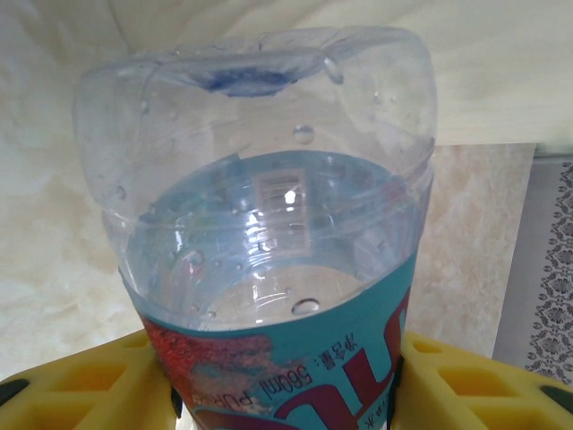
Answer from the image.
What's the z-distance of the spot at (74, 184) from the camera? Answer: Approximately 0.201 meters
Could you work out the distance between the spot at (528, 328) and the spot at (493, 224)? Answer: Approximately 0.257 meters
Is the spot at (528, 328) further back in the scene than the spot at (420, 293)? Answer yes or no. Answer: Yes
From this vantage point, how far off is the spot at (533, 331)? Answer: Approximately 0.694 meters
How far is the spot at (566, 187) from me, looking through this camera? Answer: Approximately 0.746 meters
